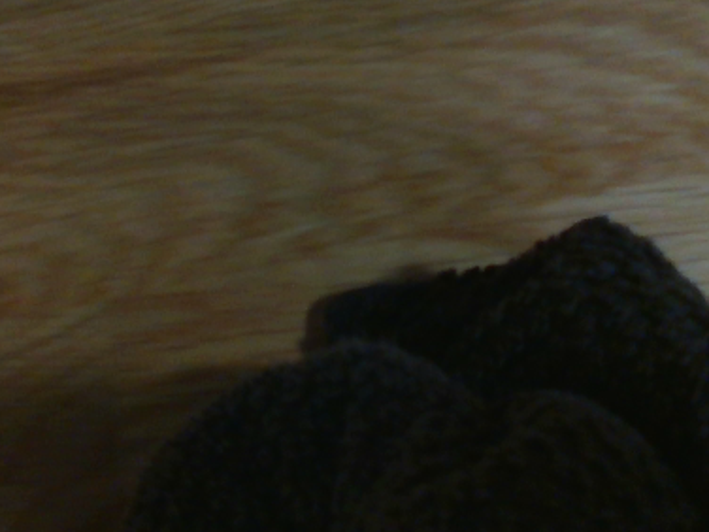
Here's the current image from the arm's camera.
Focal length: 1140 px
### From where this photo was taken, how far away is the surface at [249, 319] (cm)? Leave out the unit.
21.7

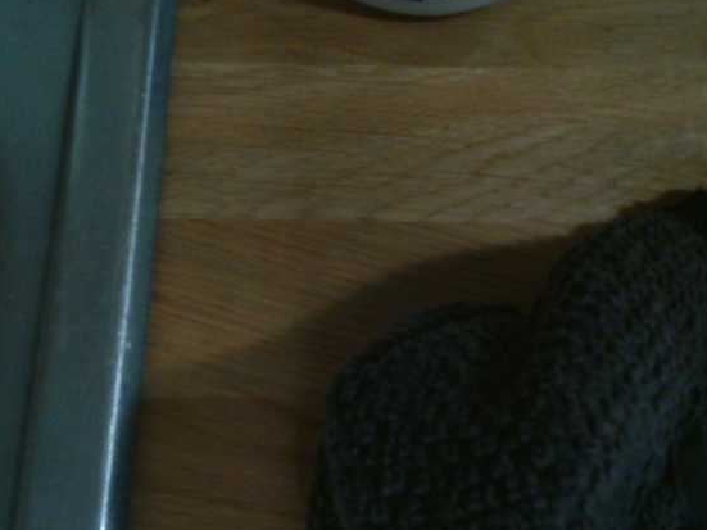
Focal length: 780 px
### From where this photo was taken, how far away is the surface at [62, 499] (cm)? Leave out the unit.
19.7

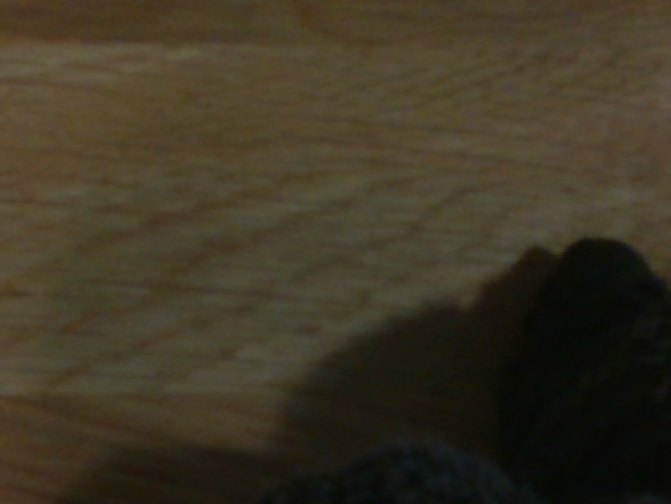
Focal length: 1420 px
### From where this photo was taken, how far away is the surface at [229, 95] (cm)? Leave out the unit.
21.1

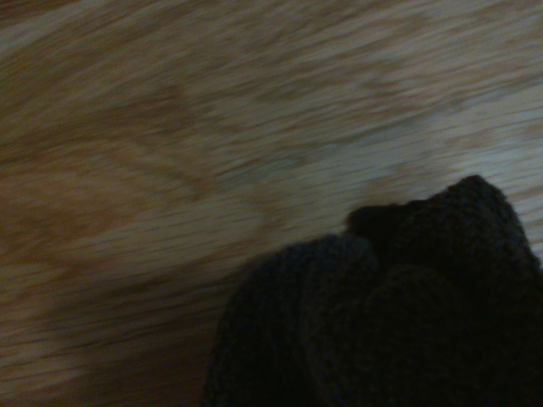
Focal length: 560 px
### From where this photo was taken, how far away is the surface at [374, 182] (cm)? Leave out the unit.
22.4

